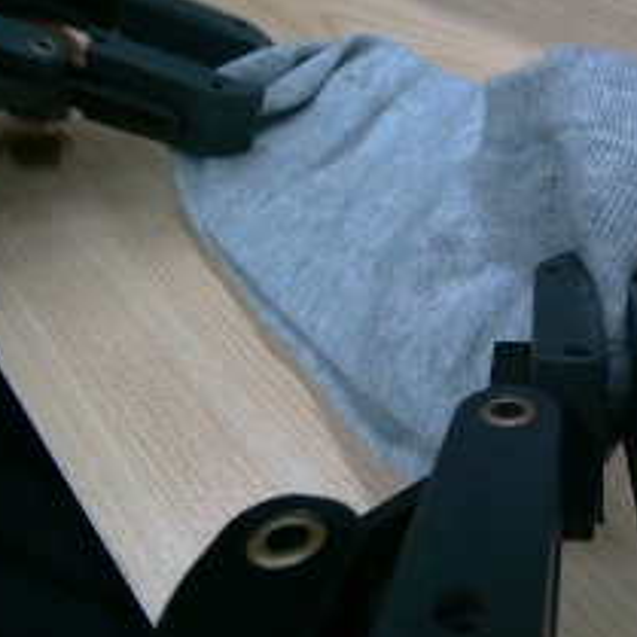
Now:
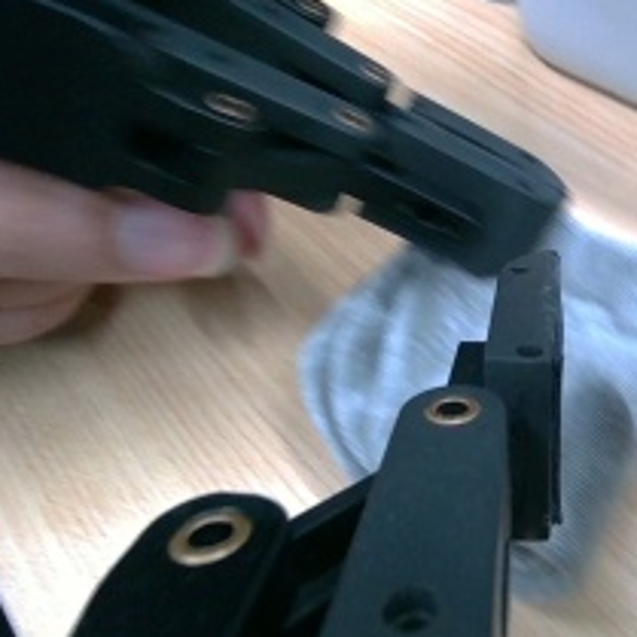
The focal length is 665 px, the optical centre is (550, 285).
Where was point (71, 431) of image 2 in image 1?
[46, 239]
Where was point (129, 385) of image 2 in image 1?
[92, 203]
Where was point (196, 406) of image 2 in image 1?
[146, 212]
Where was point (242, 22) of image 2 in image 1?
moved
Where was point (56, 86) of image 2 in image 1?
out of view
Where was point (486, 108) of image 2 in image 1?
out of view
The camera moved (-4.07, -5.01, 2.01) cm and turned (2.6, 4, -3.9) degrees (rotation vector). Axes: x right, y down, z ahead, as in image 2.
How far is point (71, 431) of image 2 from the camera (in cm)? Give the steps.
Match in image 1: (46, 239)
Lens distortion: small
Without the rotation = (46, 239) rotated by (-2.6, -4, 3.9) degrees = (-26, 230)
Parallax in y = 230 - 431 = -201 px
Pixels from centre = 230 - 285 = -55 px
Depth = (focal length · move down - pixels from centre · move ahead) / parallax = (665 · (-5.01) - (-55) · 2.01) / (-201) = (-3331.65 - (-110.55)) / (-201) = -3221.1 / (-201) = 16.0 cm
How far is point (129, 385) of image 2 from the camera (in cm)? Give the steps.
Match in image 1: (92, 203)
Lens distortion: small
Without the rotation = (92, 203) rotated by (-2.6, -4, 3.9) degrees = (29, 196)
Parallax in y = 196 - 385 = -189 px
Pixels from centre = 196 - 285 = -89 px
Depth = (focal length · move down - pixels from centre · move ahead) / parallax = (665 · (-5.01) - (-89) · 2.01) / (-189) = (-3331.65 - (-178.89)) / (-189) = -3152.76 / (-189) = 16.7 cm
